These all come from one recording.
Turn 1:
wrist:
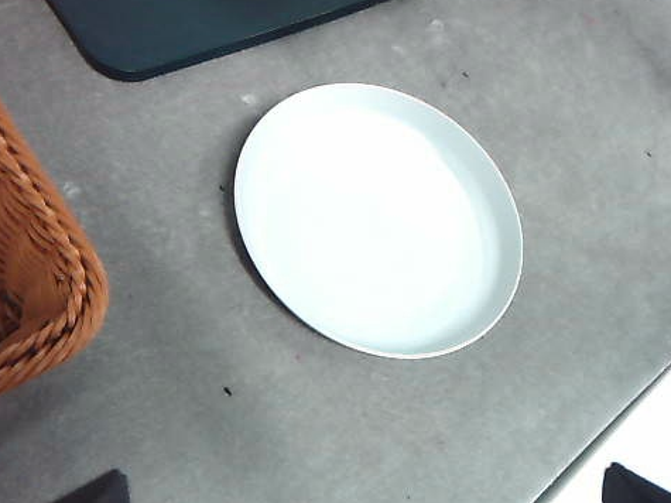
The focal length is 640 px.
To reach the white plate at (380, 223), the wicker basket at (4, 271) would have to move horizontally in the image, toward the right.
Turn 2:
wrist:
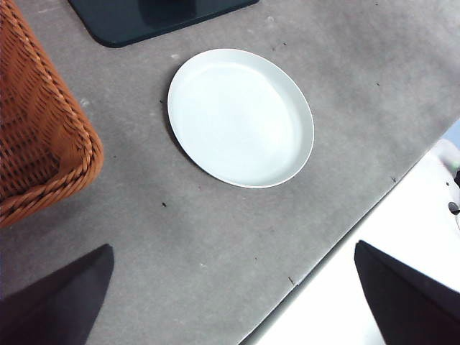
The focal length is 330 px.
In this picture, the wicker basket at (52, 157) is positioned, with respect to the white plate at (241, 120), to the left.
